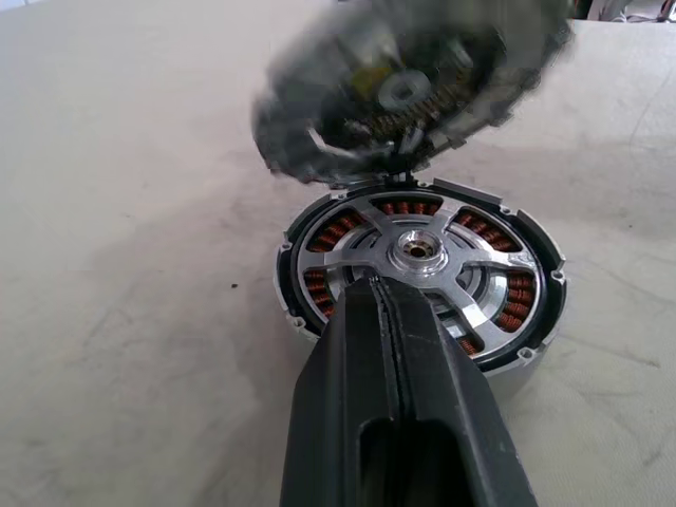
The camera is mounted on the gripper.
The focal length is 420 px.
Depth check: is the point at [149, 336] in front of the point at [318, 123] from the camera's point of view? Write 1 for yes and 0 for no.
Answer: 0
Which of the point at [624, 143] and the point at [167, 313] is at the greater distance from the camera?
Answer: The point at [624, 143], it's more distant.
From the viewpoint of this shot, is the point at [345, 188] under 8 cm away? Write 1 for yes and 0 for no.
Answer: 0
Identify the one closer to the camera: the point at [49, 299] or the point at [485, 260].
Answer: The point at [485, 260], it seems.
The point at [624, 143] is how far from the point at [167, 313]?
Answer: Approximately 26.6 cm.
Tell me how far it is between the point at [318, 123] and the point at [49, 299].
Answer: Just about 13.7 cm.
